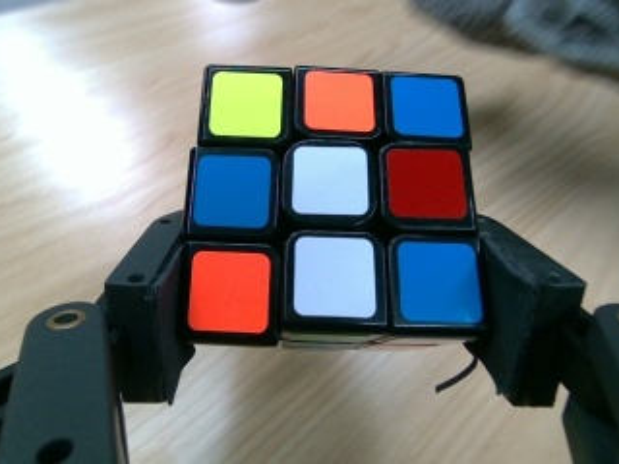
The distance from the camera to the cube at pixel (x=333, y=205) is 3.6 inches.
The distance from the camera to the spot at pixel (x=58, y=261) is 6.9 inches.
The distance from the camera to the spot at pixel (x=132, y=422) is 5.4 inches.
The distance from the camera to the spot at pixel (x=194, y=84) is 11.2 inches.
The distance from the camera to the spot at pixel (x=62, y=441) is 1.8 inches.
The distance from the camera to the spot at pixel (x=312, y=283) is 3.4 inches.
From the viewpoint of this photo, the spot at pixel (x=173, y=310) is 3.2 inches away.
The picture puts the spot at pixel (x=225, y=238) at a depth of 3.6 inches.
